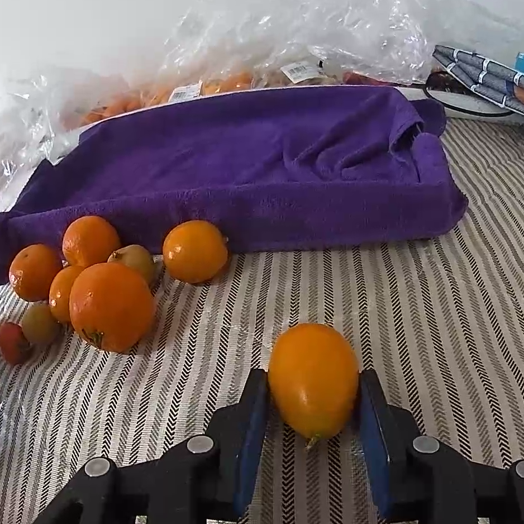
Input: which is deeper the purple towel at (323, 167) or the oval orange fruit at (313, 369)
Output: It's the purple towel.
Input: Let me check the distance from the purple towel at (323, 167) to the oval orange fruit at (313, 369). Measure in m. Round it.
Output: I get 0.17 meters.
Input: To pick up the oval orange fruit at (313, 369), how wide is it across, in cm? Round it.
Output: Approximately 3 centimeters.
